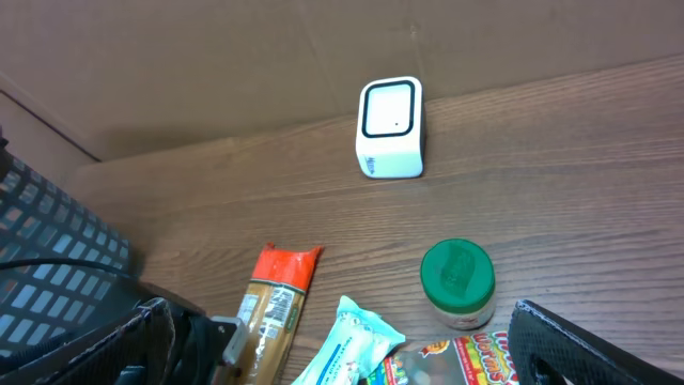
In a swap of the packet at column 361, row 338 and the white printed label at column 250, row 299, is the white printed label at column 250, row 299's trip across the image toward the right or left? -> Right.
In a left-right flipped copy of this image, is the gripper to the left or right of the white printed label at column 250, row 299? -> Left.
